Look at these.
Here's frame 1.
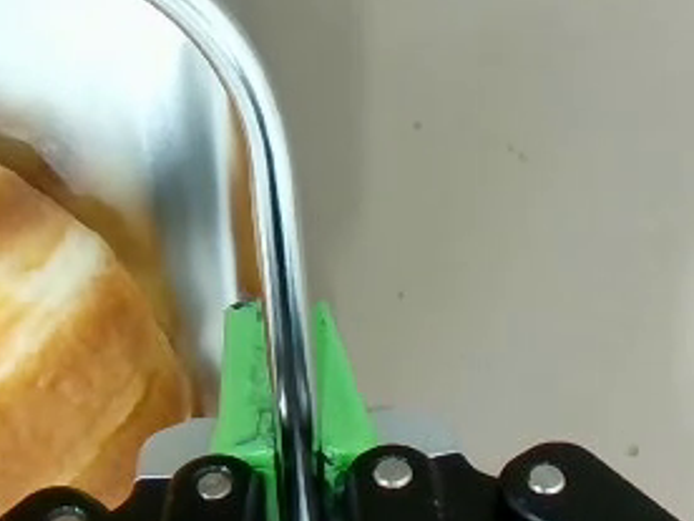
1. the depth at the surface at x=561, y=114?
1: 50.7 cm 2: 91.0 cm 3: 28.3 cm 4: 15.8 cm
4: 15.8 cm
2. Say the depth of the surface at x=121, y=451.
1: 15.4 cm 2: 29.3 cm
1: 15.4 cm
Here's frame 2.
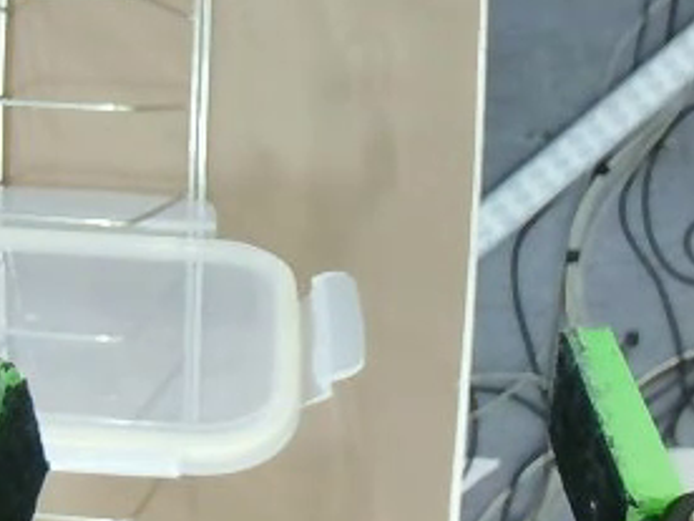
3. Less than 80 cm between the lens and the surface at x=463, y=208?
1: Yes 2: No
1: Yes
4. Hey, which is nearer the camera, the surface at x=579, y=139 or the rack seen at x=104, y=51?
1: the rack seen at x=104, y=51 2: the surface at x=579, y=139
1: the rack seen at x=104, y=51
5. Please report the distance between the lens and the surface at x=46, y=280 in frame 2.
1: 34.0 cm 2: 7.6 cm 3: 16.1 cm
1: 34.0 cm
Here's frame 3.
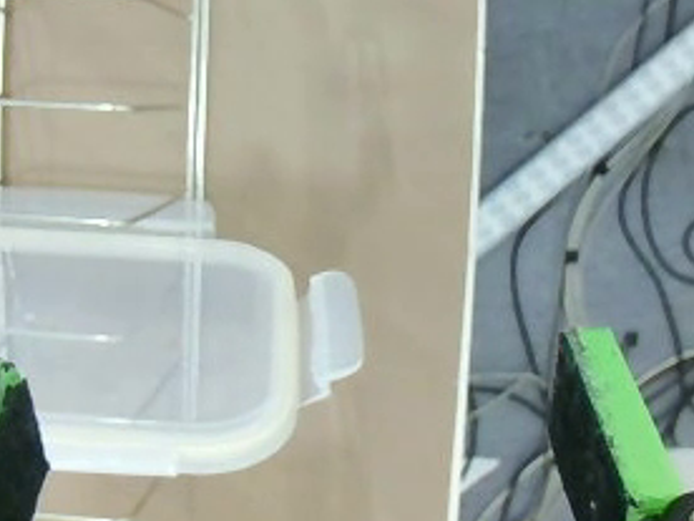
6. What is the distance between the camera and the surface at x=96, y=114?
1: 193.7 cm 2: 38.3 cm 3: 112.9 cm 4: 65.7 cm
2: 38.3 cm
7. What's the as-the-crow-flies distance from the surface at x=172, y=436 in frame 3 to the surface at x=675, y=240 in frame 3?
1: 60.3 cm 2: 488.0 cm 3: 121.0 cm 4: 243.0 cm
3: 121.0 cm
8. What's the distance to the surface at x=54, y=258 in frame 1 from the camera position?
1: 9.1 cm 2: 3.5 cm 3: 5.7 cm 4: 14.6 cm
4: 14.6 cm
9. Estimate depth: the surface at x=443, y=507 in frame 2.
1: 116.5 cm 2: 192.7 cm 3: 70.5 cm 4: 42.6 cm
4: 42.6 cm
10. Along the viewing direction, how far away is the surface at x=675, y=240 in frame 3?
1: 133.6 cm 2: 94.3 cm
1: 133.6 cm
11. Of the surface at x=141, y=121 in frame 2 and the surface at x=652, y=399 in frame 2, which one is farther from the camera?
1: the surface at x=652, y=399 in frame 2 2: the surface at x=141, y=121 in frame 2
1: the surface at x=652, y=399 in frame 2
